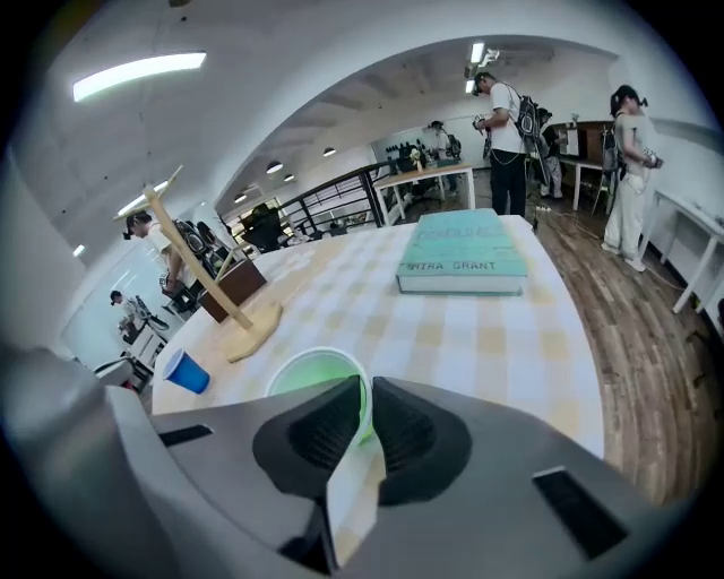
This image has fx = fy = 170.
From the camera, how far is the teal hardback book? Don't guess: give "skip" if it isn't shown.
21.5 cm
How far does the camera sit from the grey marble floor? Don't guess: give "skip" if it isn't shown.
skip
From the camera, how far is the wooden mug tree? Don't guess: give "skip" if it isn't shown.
25.6 cm
